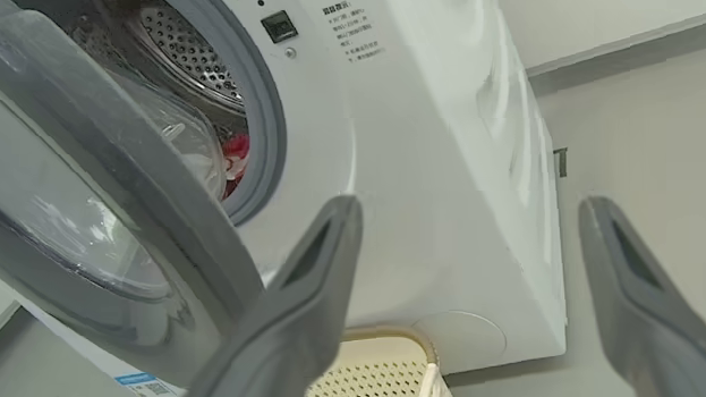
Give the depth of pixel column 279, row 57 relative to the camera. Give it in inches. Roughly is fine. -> Roughly 18in from the viewpoint.
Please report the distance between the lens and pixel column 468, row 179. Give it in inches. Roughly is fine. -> 19in from the camera.
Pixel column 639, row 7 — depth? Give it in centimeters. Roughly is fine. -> About 90cm from the camera.
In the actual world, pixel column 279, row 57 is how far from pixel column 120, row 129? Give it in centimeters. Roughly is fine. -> Estimated: 20cm.
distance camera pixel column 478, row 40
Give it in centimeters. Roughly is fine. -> 61cm.
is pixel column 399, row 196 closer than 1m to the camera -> yes
